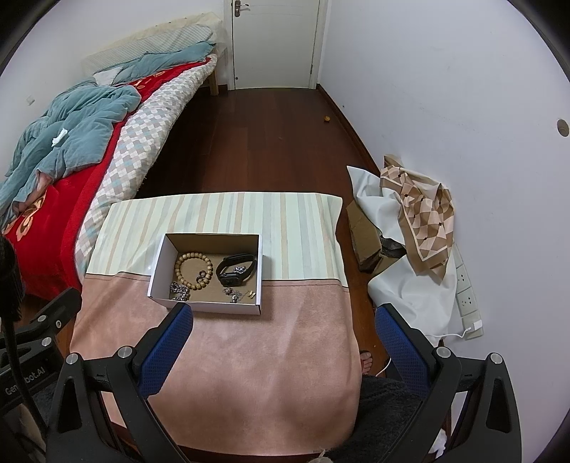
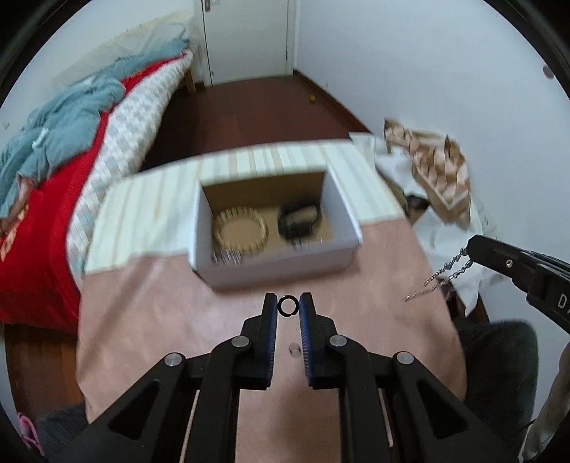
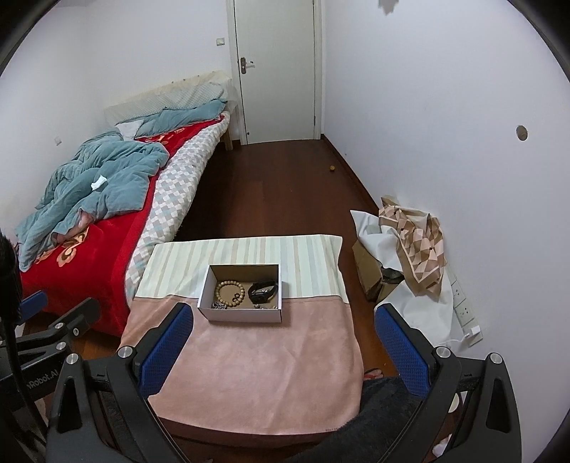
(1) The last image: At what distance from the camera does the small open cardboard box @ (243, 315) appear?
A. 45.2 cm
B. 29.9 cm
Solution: A
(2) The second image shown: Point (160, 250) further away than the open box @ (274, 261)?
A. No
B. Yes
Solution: B
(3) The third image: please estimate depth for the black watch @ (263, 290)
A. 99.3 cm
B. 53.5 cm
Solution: B
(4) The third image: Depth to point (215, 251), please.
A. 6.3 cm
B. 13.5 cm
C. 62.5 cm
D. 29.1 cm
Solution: C
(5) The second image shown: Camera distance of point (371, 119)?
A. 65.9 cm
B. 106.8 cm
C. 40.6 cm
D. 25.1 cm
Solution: B
